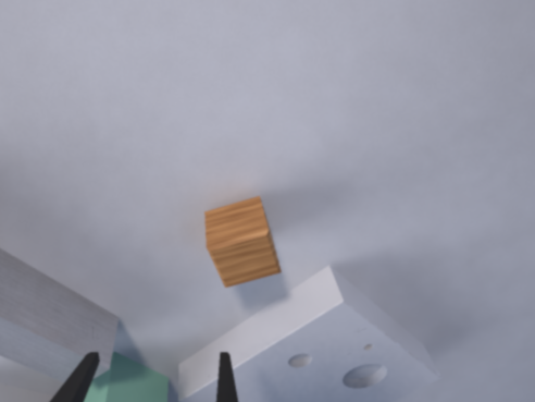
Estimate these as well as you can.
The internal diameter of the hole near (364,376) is 2 centimeters.
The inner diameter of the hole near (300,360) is 1 centimeter.
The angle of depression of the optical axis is 52 deg.
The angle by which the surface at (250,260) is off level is 0 deg.
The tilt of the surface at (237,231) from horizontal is 90 deg.
